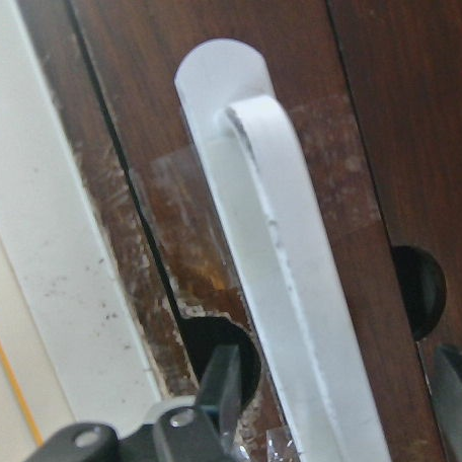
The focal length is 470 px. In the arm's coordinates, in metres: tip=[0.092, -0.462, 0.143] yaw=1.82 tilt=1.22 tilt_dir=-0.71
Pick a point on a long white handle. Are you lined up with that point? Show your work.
Long white handle: at (245, 137)
Where the gripper would land if it went straight down: (336, 356)
Gap right in the picture: about -0.029 m
Gap up in the picture: about 0.072 m
Picture right, in the arm's axes = (cos(yaw), sin(yaw)) = (cos(1.82), sin(1.82)) = (-0.247, 0.969)
Picture up, in the arm's axes = (-sin(yaw), cos(yaw)) = (-0.969, -0.247)
Move = gap right * picture right + gap up * picture up = -0.029 * (-0.247, 0.969) + 0.072 * (-0.969, -0.247) = (-0.063, -0.046) m
New position = tip + move = (0.092, -0.462) + (-0.063, -0.046) = (0.029, -0.508) m
Distance to move = sqrt((-0.063)^2 + (-0.046)^2) = 0.078 m
Lined up (within 0.02 m)? 0.078 >= 0.02, so no
